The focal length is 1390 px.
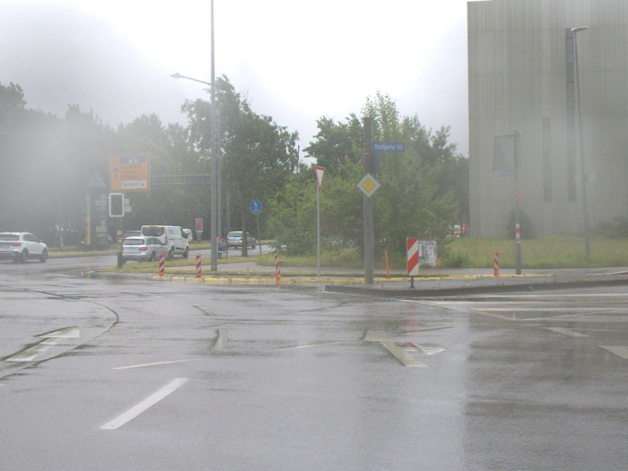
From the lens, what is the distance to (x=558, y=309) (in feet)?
77.1

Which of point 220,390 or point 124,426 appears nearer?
point 124,426

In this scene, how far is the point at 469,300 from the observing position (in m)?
28.0

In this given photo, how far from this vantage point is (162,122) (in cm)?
5561

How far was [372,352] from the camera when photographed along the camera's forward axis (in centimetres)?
3072

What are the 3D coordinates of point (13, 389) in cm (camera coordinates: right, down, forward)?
(-246, 126, 1138)

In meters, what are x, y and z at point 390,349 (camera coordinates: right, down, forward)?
(1.56, 2.31, 28.33)

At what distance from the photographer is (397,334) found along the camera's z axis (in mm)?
28166

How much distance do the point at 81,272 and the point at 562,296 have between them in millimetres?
31215

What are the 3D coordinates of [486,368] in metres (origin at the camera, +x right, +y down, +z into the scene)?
(3.50, 2.66, 28.02)

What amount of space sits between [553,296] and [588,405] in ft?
55.2

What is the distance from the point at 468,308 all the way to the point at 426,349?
3.98 ft

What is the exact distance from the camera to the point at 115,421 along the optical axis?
9559 millimetres

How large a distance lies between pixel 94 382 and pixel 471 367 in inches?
675

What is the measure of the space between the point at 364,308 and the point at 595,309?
19.8 ft

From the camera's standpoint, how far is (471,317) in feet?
92.6

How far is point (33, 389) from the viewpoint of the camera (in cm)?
1150

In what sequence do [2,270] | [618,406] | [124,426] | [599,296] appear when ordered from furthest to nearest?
[2,270] → [599,296] → [618,406] → [124,426]

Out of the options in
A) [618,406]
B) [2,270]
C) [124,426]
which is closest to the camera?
[124,426]

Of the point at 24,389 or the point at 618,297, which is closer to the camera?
the point at 24,389

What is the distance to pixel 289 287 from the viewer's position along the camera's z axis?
3754 cm

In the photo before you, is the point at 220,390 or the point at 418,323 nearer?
the point at 220,390

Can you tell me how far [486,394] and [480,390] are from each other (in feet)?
0.48
